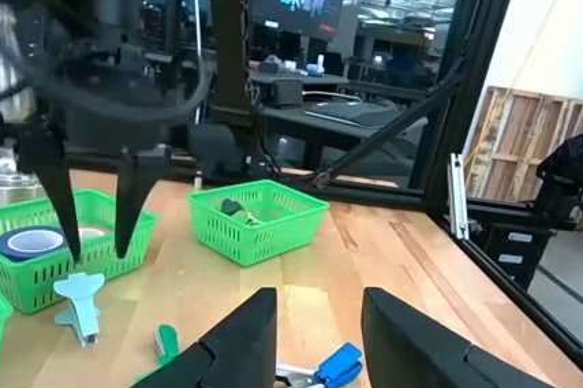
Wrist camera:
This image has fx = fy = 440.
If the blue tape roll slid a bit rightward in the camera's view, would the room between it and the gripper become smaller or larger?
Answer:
smaller
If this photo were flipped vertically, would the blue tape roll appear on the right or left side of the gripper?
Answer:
left
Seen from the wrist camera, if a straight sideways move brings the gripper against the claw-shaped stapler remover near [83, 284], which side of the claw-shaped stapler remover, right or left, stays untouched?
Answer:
left
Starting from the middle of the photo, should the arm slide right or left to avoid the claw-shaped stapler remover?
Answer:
right
